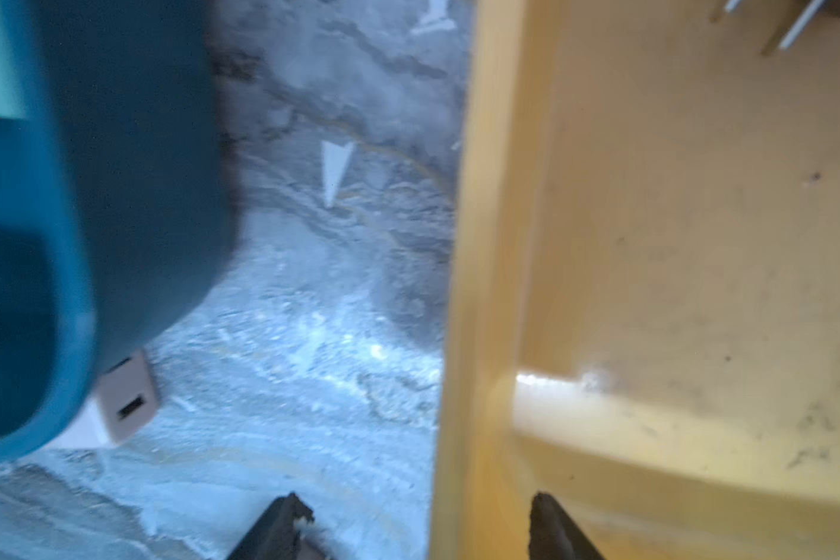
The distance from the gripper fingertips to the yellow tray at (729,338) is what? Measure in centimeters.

~9.8 cm

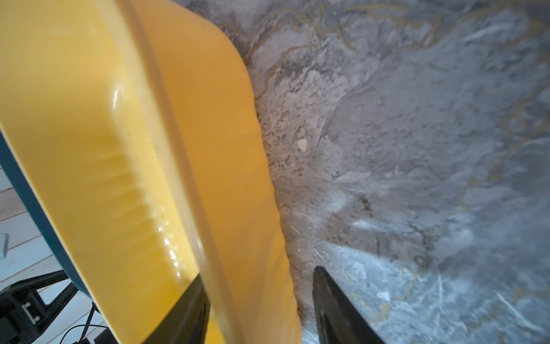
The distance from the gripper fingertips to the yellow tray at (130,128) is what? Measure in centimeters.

~14.6 cm

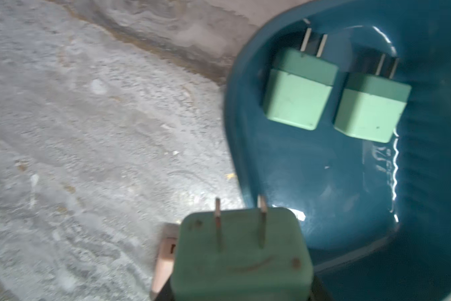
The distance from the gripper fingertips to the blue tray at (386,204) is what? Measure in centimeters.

~19.3 cm

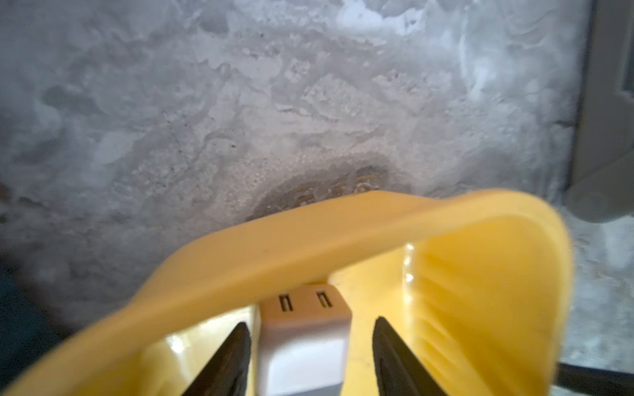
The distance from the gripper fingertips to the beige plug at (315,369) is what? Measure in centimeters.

~1.5 cm

